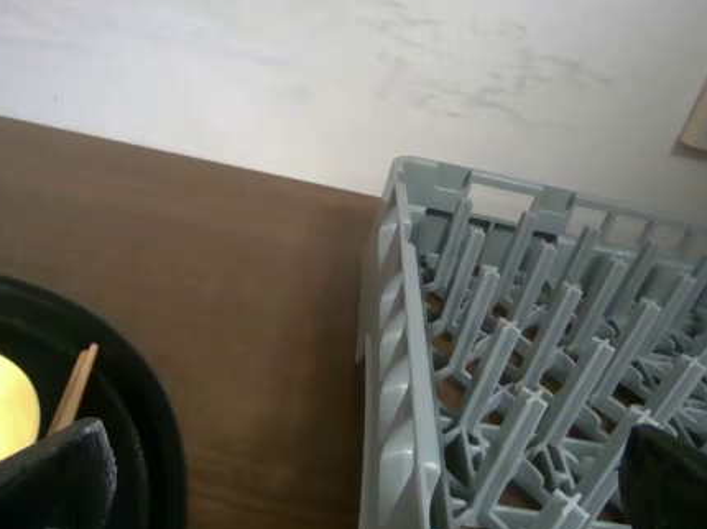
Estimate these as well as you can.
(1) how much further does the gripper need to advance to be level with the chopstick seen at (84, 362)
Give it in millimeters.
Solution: approx. 174 mm
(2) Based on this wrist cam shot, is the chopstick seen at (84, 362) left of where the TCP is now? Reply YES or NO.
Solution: YES
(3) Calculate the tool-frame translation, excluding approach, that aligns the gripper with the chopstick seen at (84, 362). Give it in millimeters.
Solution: 158 mm left, 108 mm down
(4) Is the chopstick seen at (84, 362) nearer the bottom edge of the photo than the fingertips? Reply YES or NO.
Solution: NO
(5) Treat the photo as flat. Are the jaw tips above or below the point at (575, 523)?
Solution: above
